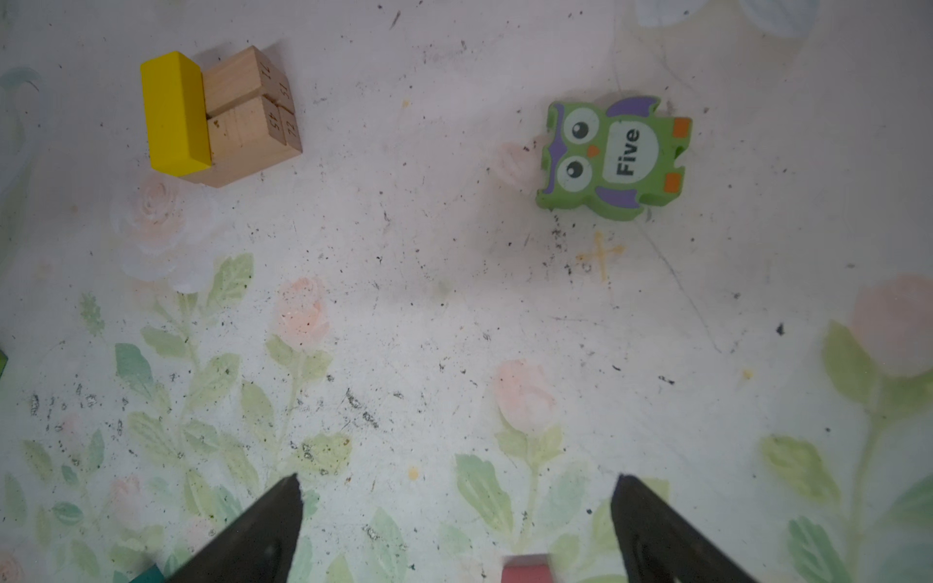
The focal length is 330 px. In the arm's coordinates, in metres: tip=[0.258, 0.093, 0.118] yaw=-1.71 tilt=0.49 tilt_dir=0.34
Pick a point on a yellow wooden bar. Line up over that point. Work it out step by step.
Yellow wooden bar: pixel (173, 86)
Spot straight below the gripper: (497, 387)
Error right in the picture ≈ -0.185 m
Error up in the picture ≈ 0.169 m
Picture right, in the arm's axes = (cos(yaw), sin(yaw)) = (cos(-1.71), sin(-1.71)) = (-0.139, -0.990)
Picture up, in the arm's axes = (-sin(yaw), cos(yaw)) = (0.990, -0.139)
Move = error right × picture right + error up × picture up = -0.185 × (-0.139, -0.990) + 0.169 × (0.990, -0.139) = (0.193, 0.160) m
Goal = tip + move = (0.258, 0.093) + (0.193, 0.160) = (0.451, 0.253) m
Distance to move = √(0.193² + 0.160²) = 0.251 m
Lined up before the move (within 0.02 m)? 0.251 ≥ 0.02, so no
